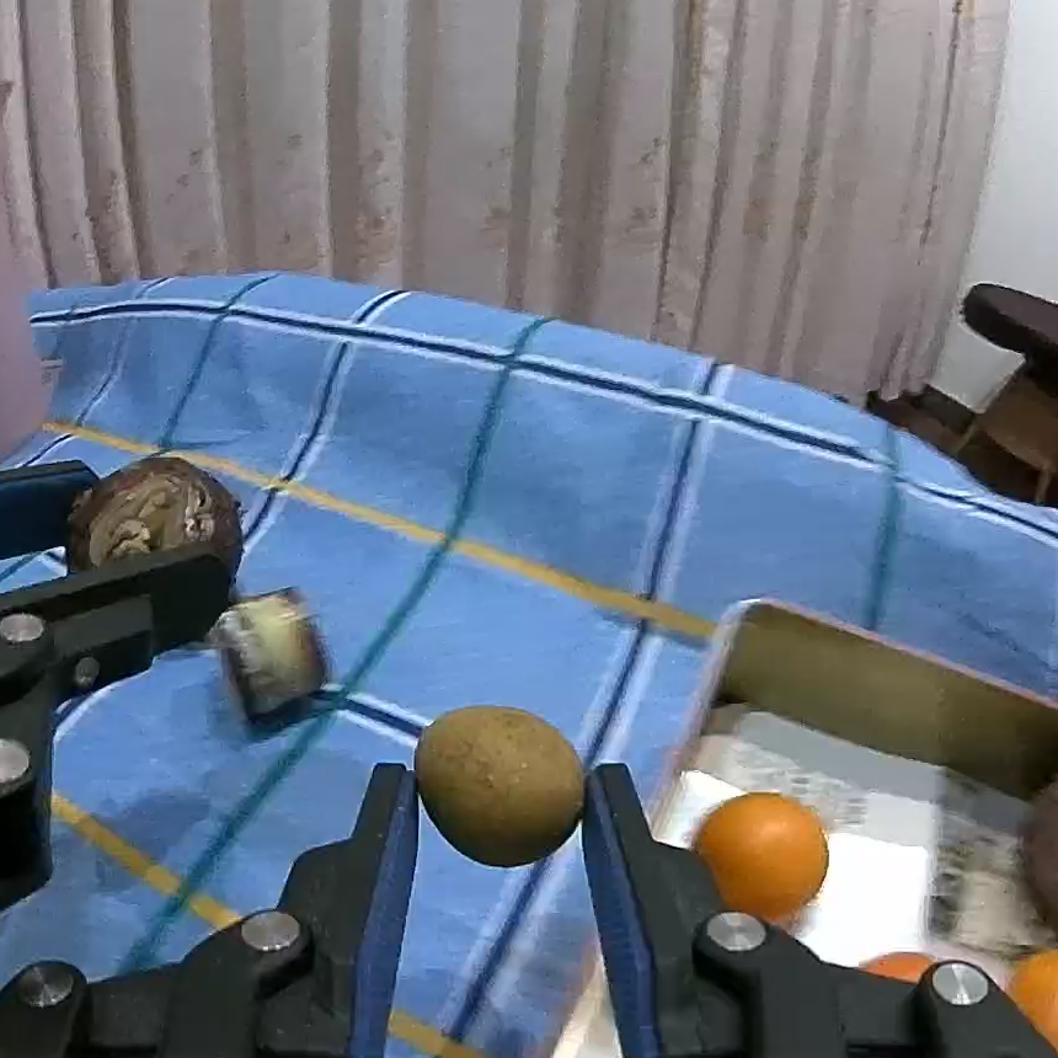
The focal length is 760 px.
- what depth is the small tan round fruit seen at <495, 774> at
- It's 11.0 centimetres away.
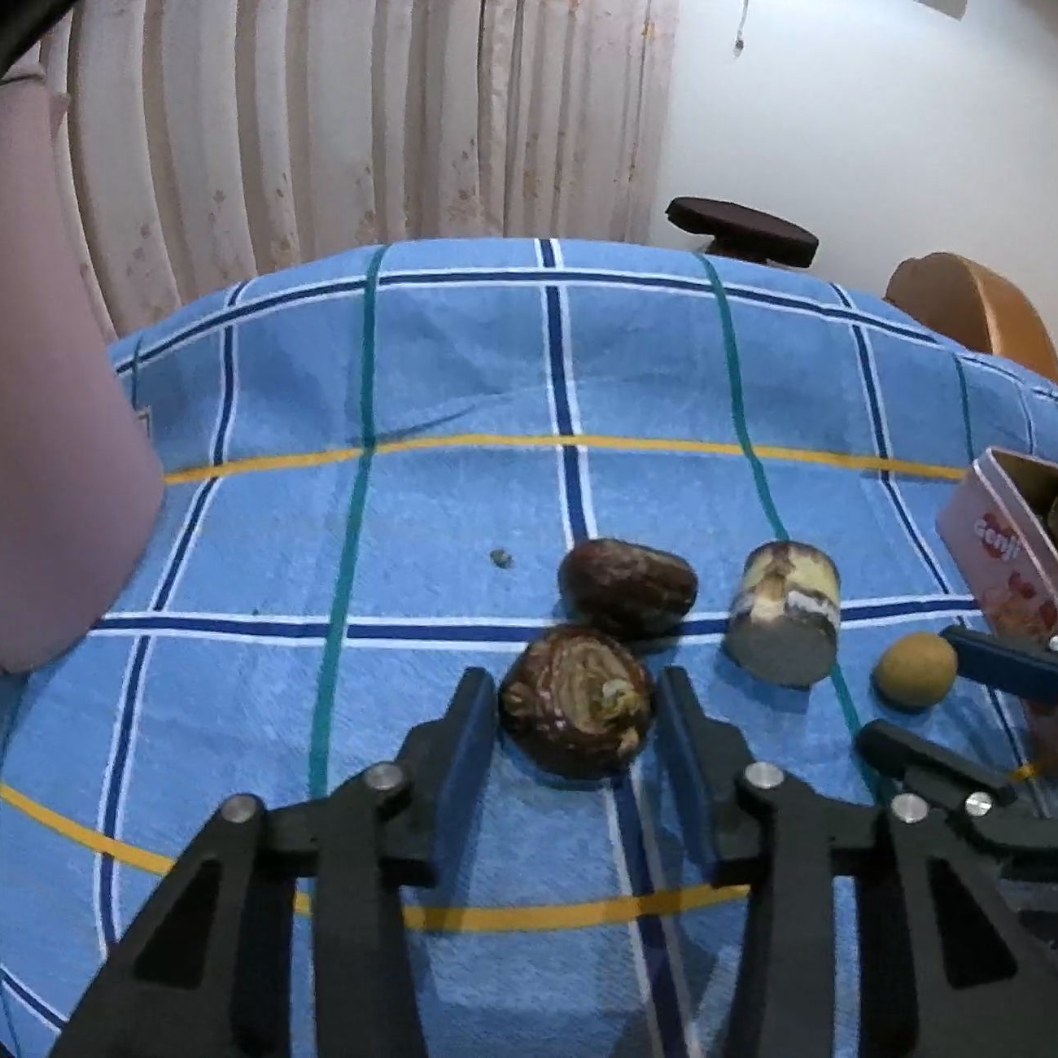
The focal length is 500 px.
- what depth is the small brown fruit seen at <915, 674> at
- It's 12.7 centimetres away.
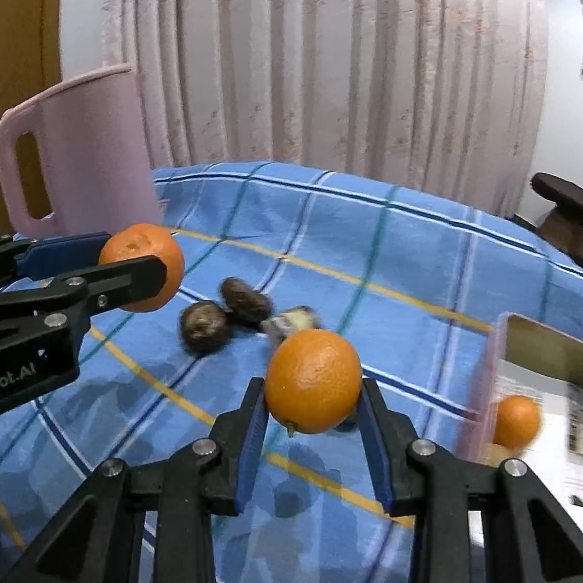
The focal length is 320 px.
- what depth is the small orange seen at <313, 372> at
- It's 10.1 centimetres away.
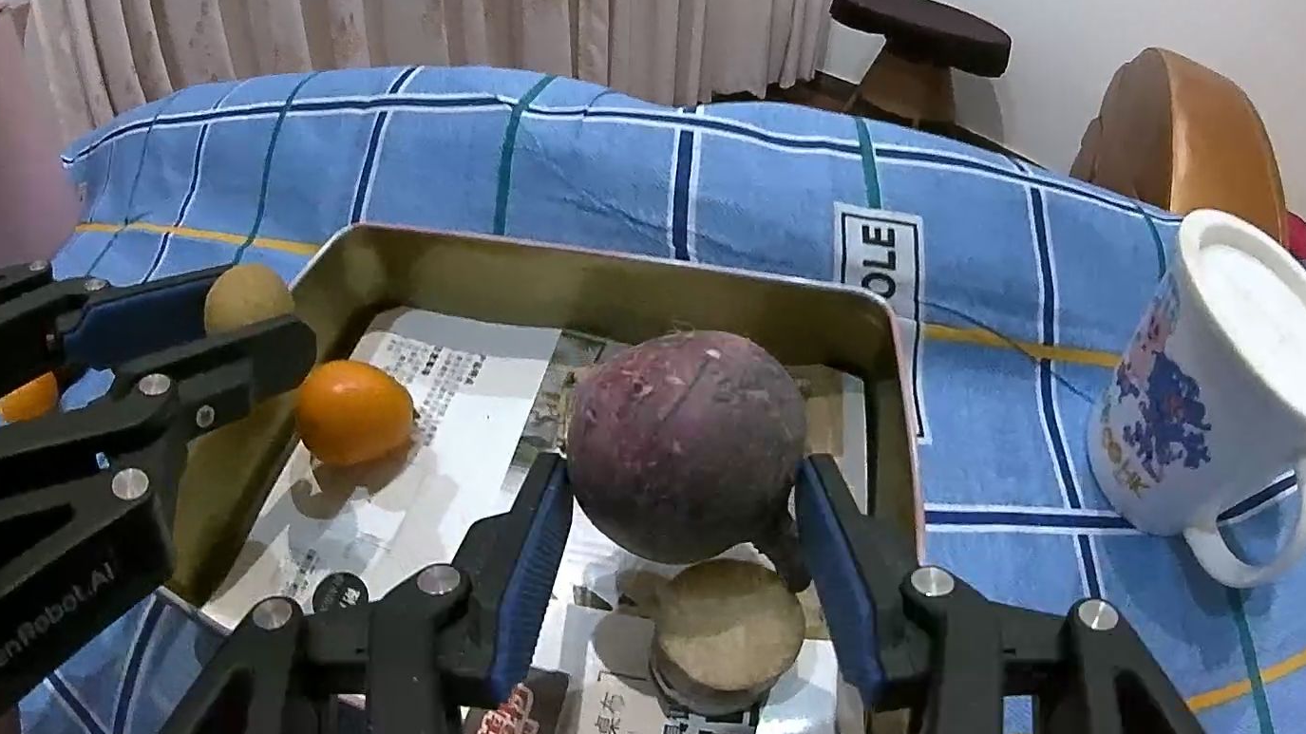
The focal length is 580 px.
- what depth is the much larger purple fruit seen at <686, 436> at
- It's 9.7 centimetres away.
